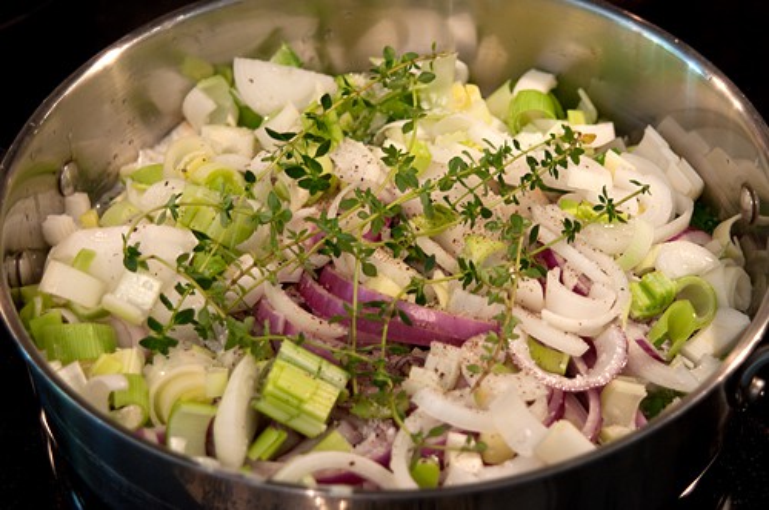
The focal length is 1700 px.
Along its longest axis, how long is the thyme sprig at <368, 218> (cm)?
Around 17.5 cm long.

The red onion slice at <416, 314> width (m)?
Just about 0.012 m.

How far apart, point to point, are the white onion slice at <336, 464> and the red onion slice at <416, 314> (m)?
Roughly 0.069 m in a straight line.

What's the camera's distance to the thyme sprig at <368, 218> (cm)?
It's about 56.2 cm away.

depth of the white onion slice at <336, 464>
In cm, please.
I'd estimate 50.7 cm.

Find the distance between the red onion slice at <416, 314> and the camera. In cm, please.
Depth: 55.5 cm.

